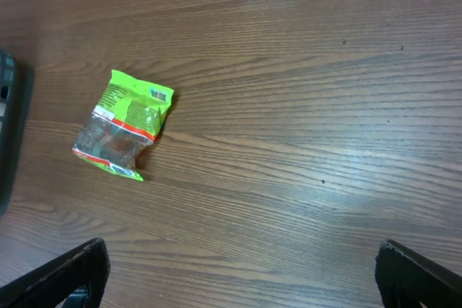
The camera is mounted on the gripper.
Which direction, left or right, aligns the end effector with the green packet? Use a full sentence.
Horizontally, the green packet is offset from the gripper to the left.
